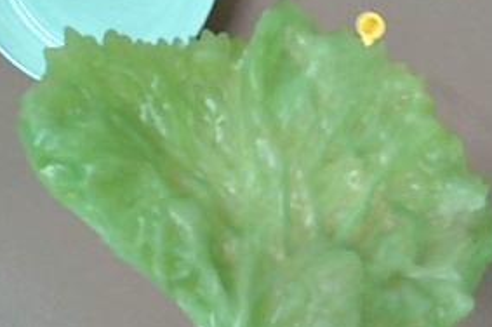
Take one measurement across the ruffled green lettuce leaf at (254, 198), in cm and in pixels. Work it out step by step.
Actual size ≈ 7.8 cm
Opposite edges: (140, 271), (427, 90)
Size in pixels = √((427 - 140)² + (271 - 90)²) = 339 px
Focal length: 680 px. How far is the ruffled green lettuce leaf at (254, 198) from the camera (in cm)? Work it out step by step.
Depth = focal length × actual size / size in pixels = 680 × 7.8 / 339 = 15.6 cm
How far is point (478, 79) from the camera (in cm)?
38.7
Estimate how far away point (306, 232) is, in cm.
14.8
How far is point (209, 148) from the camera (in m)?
0.15
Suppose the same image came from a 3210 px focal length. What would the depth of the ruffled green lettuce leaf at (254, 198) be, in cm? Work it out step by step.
Depth = focal length × actual size / size in pixels = 3210 × 7.8 / 339 = 73.9 cm
